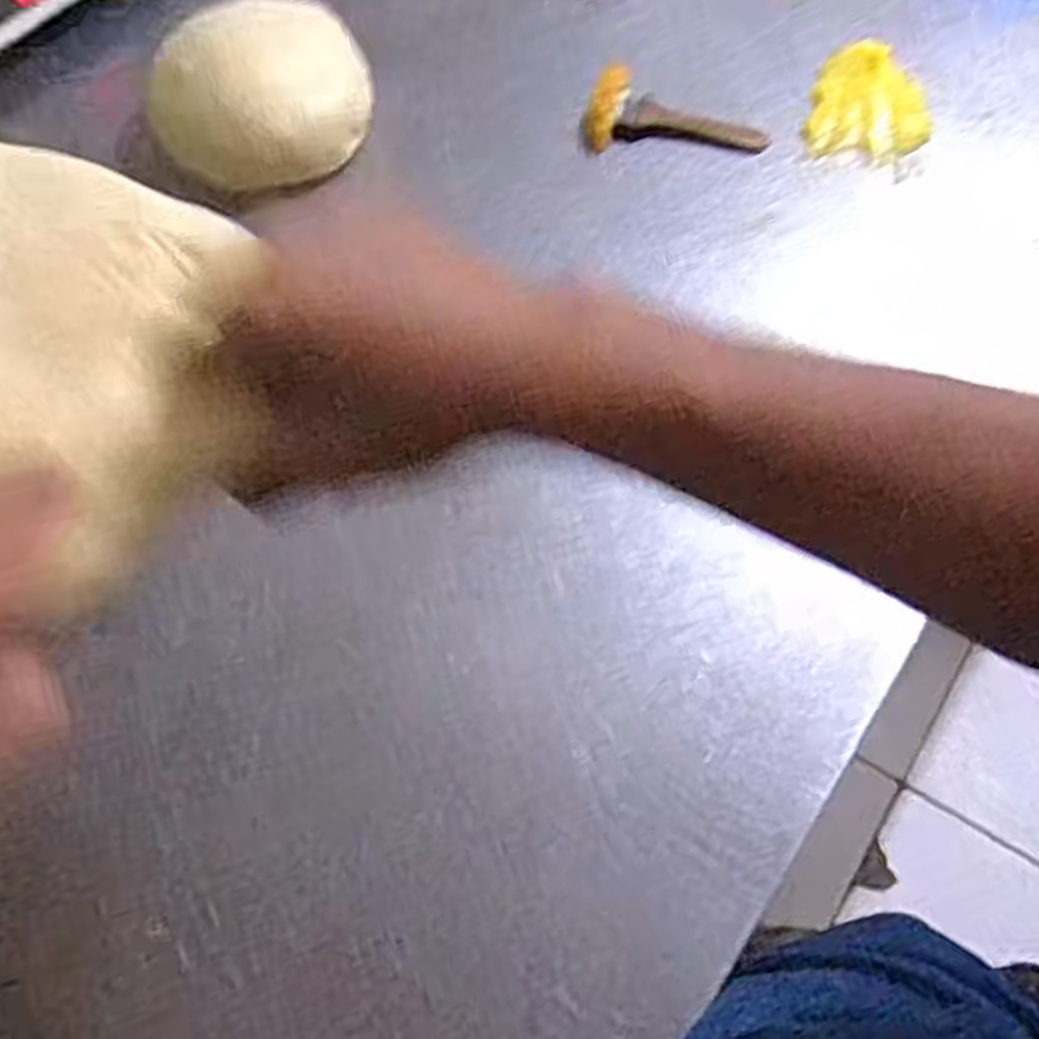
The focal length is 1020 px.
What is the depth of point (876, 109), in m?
0.77
